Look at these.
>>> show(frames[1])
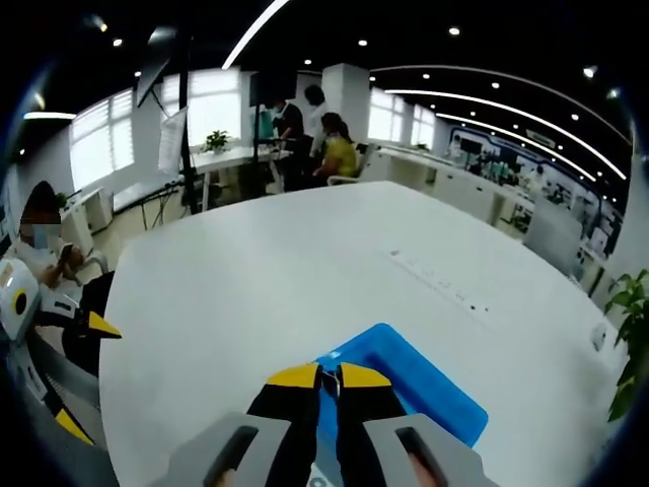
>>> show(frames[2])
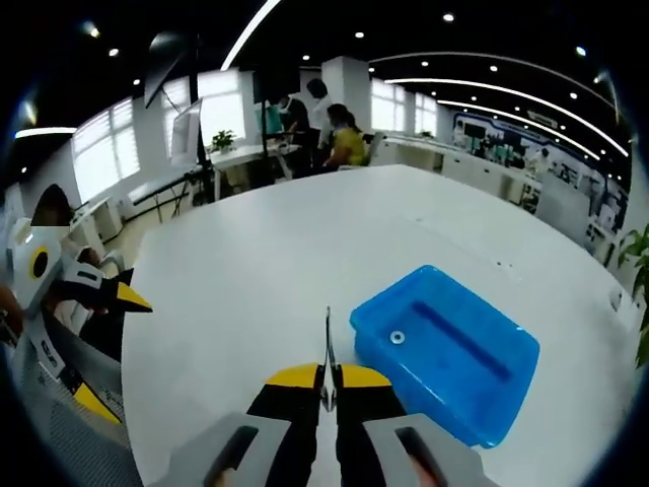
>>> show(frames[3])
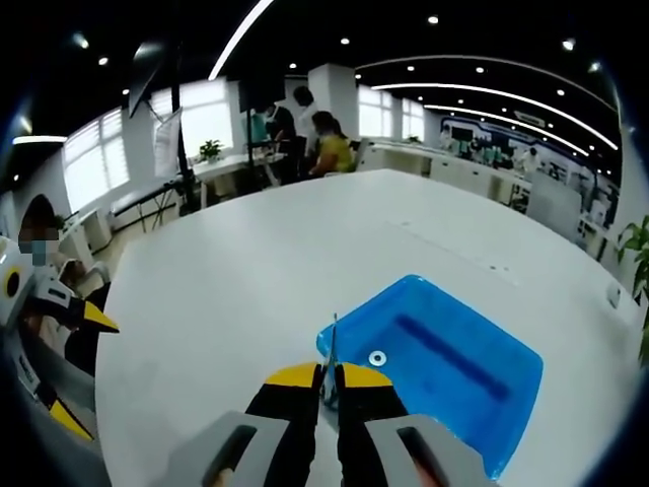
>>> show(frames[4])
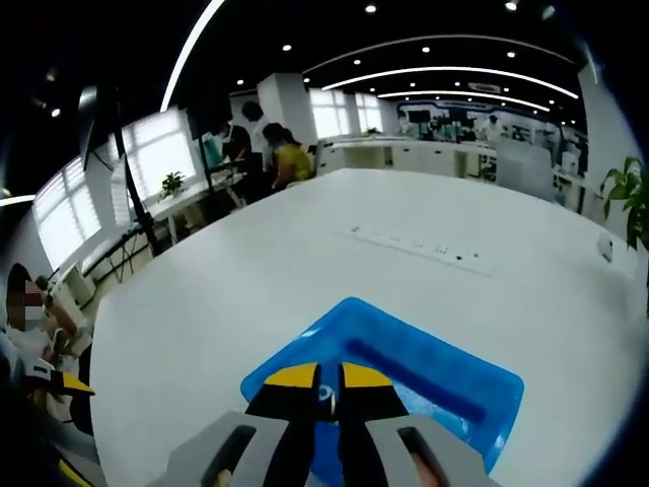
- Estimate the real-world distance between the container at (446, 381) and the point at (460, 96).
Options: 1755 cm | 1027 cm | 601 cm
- 601 cm
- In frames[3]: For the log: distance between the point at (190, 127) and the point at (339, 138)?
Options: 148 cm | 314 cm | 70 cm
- 314 cm
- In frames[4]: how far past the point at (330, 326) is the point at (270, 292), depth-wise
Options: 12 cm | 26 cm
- 12 cm
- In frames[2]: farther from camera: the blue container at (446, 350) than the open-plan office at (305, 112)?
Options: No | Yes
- No
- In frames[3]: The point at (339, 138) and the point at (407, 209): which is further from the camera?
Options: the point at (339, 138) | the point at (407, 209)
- the point at (339, 138)
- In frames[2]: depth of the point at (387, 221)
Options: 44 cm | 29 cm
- 44 cm
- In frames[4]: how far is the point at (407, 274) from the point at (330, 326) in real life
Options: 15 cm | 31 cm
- 15 cm
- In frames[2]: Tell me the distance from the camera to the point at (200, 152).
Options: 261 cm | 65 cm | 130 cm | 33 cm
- 65 cm
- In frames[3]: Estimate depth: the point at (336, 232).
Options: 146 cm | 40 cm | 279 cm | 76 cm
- 40 cm
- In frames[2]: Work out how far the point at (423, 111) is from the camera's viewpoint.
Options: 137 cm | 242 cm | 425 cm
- 425 cm
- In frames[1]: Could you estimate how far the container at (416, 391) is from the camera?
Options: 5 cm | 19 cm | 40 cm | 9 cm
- 19 cm
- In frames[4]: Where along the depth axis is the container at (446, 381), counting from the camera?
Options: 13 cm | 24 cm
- 13 cm
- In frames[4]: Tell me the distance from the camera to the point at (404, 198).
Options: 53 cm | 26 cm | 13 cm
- 53 cm
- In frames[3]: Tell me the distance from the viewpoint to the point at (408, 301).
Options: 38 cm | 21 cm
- 21 cm
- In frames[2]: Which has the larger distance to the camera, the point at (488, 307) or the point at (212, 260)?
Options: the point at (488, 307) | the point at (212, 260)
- the point at (212, 260)
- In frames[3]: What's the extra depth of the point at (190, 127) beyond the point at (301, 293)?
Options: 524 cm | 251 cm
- 251 cm
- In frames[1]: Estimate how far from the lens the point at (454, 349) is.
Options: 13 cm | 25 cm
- 25 cm
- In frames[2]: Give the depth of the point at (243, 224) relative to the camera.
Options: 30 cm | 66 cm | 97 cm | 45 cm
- 45 cm
